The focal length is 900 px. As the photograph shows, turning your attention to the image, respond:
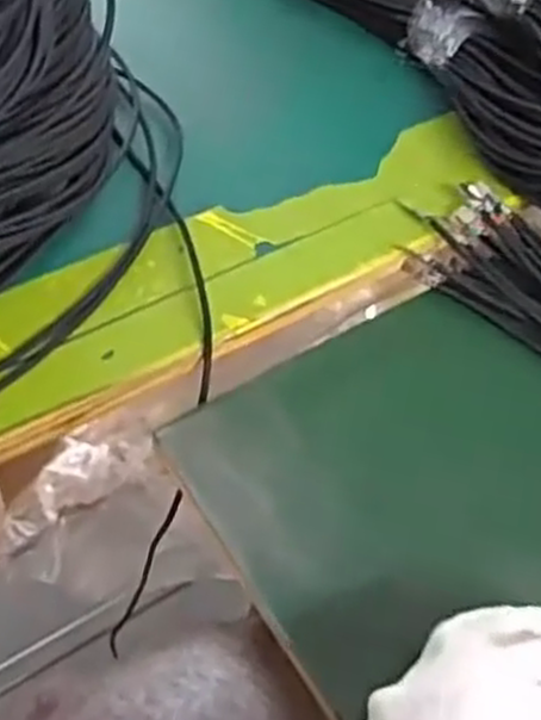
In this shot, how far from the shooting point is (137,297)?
0.501 meters

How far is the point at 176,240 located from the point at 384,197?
0.448ft

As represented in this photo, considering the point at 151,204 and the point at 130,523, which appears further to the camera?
the point at 130,523

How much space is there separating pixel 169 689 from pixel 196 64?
0.463 meters

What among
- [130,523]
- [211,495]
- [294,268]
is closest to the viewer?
[211,495]

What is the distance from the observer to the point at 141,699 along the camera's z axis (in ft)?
1.348

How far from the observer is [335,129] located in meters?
0.679

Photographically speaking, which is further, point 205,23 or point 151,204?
point 205,23

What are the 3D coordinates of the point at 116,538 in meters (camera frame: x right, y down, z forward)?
(-0.135, 0.152, 0.799)

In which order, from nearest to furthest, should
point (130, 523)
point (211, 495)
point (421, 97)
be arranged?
point (211, 495), point (421, 97), point (130, 523)

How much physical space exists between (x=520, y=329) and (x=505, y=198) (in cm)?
9.0

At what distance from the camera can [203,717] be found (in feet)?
1.331

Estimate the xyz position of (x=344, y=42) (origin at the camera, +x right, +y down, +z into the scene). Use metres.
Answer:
(0.056, -0.237, 0.653)

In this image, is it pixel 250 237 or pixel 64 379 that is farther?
pixel 250 237

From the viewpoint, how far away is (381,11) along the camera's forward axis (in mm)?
631

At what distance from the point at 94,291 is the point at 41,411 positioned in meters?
0.078

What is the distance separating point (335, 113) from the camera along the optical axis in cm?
67.5

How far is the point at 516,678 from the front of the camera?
0.374 m

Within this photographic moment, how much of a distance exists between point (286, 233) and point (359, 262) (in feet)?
0.155

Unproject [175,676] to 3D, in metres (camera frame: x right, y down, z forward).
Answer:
(-0.043, 0.140, 0.420)

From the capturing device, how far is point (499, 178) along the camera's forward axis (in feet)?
1.912

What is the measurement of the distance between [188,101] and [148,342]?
0.284 m

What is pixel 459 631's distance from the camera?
400mm
